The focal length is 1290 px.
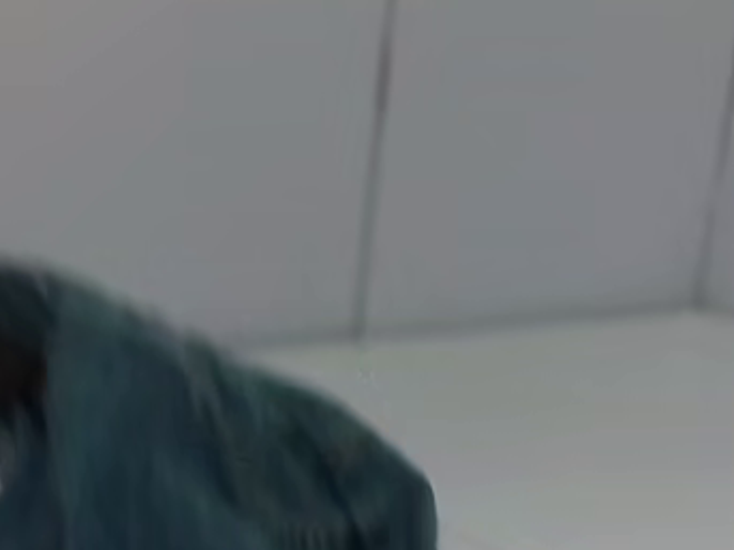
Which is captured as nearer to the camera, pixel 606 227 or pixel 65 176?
pixel 65 176

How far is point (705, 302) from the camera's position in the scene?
47.89 inches

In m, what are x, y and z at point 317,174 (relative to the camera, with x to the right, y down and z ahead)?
(-0.035, -0.072, 0.932)

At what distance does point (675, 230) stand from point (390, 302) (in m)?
0.314

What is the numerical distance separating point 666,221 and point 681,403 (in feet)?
1.037

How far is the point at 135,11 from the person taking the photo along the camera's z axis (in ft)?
2.692

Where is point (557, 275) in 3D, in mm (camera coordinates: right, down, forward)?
(161, 0, 1104)

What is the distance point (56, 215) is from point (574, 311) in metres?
0.489

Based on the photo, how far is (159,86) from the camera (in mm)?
843

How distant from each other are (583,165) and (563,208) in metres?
0.038

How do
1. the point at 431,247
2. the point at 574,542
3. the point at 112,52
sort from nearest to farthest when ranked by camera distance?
1. the point at 574,542
2. the point at 112,52
3. the point at 431,247

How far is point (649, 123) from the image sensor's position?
111.6 centimetres

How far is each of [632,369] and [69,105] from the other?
17.59 inches

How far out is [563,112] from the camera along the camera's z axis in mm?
1056

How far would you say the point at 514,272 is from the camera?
1073 millimetres

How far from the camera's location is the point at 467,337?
3.351 ft

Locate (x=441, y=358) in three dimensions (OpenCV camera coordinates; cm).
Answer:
(5.5, 6.1, 94.8)

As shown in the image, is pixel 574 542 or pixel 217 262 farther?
pixel 217 262

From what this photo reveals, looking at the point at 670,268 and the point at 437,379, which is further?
the point at 670,268

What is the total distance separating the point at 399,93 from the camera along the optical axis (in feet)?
3.133

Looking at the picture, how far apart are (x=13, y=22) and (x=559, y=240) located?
0.501 m

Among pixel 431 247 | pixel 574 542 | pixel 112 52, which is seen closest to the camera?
pixel 574 542

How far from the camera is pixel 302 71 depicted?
35.52 inches
